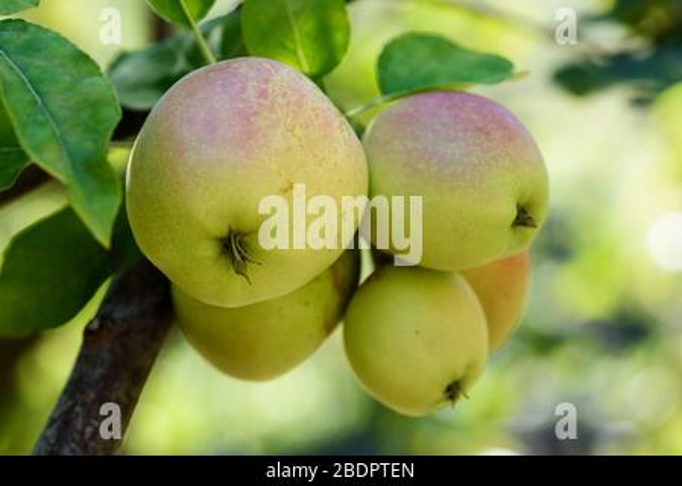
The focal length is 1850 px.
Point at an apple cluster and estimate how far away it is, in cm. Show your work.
Position in the image: (321, 286)
Opposite edges: (129, 173), (527, 280)
Size in pixels = sqrt((527 - 129)^2 + (280 - 173)^2) = 412 px
Real size ≈ 12.0 cm
Distance from the camera = focal length * real size / size in pixels = 1850 * 12.0 / 412 = 53.9 cm
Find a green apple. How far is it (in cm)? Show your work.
Position in the image: (236, 173)
Opposite edges: (184, 289), (293, 70)
Size in pixels = sqrt((293 - 184)^2 + (289 - 70)^2) = 245 px
Real size ≈ 6.6 cm
Distance from the camera = focal length * real size / size in pixels = 1850 * 6.6 / 245 = 49.8 cm
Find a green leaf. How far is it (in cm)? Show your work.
Position in the image: (435, 66)
Opposite edges: (378, 64), (512, 66)
Size in pixels = sqrt((512 - 378)^2 + (66 - 64)^2) = 134 px
Real size ≈ 4.2 cm
Distance from the camera = focal length * real size / size in pixels = 1850 * 4.2 / 134 = 58.0 cm
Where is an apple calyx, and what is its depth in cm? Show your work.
Position in the image: (239, 252)
Opposite edges: (230, 228), (249, 283)
Size in pixels = sqrt((249 - 230)^2 + (283 - 228)^2) = 58 px
Real size ≈ 1.6 cm
Distance from the camera = focal length * real size / size in pixels = 1850 * 1.6 / 58 = 51.0 cm
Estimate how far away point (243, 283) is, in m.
0.507
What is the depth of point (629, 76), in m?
0.774
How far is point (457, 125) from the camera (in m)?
0.548
